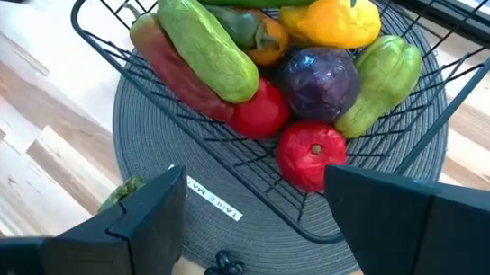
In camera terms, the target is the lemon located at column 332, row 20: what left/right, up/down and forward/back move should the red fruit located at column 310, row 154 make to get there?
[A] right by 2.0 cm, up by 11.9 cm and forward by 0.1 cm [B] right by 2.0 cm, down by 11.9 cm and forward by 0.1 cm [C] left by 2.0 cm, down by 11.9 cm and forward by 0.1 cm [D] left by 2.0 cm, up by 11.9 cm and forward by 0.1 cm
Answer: [A] right by 2.0 cm, up by 11.9 cm and forward by 0.1 cm
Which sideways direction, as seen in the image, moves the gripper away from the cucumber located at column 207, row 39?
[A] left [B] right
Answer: [B] right
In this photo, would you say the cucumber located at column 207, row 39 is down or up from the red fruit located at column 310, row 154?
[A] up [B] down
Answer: [A] up
